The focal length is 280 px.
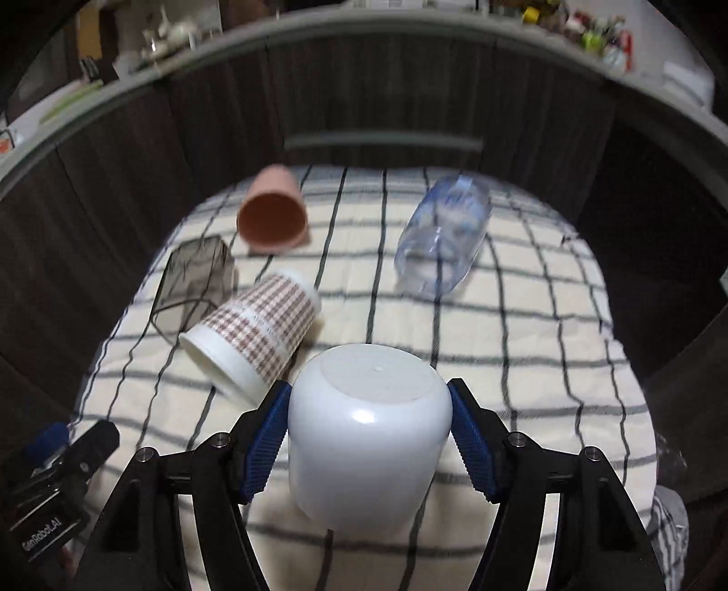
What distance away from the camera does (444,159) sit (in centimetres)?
72.3

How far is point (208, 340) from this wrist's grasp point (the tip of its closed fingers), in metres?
0.097

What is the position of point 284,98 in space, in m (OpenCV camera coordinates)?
(-0.238, -0.602, 0.593)

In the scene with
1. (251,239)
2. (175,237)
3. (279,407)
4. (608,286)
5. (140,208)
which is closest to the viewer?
(279,407)

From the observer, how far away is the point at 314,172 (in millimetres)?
411

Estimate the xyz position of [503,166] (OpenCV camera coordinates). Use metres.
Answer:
(0.415, -0.450, 0.703)

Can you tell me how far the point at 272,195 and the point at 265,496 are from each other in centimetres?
28.6

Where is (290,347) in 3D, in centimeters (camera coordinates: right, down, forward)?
(-5.3, 2.4, 18.5)

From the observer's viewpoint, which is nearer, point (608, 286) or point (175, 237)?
point (175, 237)

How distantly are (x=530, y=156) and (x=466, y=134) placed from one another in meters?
0.216

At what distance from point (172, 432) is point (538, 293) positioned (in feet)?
1.170

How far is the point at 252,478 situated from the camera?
0.064m

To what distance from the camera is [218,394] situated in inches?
7.59

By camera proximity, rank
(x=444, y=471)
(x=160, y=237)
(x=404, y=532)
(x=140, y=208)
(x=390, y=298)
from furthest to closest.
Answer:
1. (x=160, y=237)
2. (x=140, y=208)
3. (x=390, y=298)
4. (x=444, y=471)
5. (x=404, y=532)

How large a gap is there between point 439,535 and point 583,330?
0.222 meters

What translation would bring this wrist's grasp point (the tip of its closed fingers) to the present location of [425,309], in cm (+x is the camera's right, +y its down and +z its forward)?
(4.8, -3.9, 10.9)

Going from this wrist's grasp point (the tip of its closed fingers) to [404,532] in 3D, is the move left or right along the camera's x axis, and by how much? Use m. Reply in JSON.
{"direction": "right", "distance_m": 0.021}

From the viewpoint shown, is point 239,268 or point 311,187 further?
point 311,187

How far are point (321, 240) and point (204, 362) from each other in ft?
0.601

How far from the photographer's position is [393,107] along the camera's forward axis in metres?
0.612

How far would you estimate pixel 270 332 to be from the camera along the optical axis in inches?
6.63

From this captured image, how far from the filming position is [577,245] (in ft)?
0.948

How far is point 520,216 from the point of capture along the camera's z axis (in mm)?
323

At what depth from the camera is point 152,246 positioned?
2.167 ft

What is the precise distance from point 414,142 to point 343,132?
0.205 metres

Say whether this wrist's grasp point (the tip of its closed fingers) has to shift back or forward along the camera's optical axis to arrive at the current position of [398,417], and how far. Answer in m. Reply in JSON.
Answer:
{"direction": "back", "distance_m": 0.046}

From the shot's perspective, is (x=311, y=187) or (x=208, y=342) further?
(x=311, y=187)
